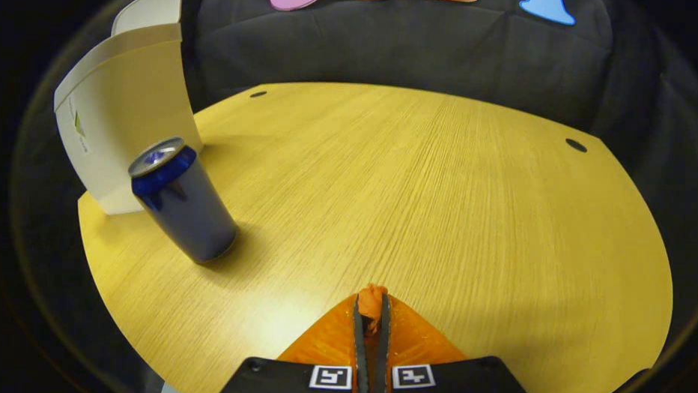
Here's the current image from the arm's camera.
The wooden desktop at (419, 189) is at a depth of 271 mm.
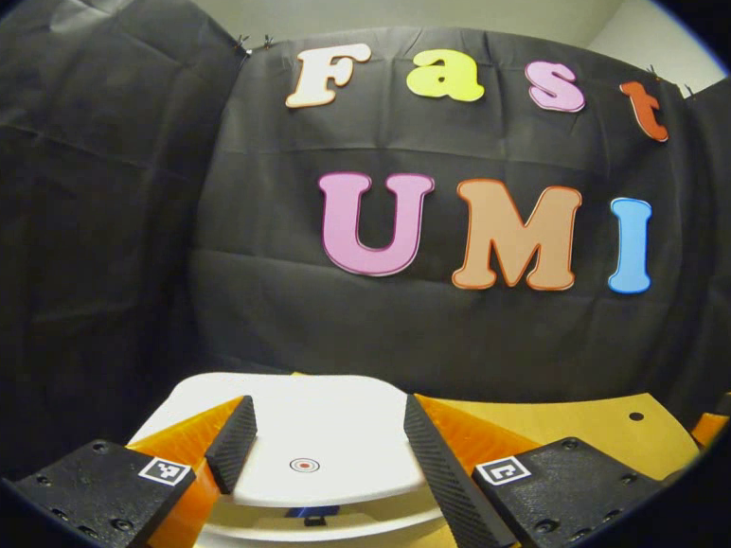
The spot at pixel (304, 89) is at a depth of 777 mm.
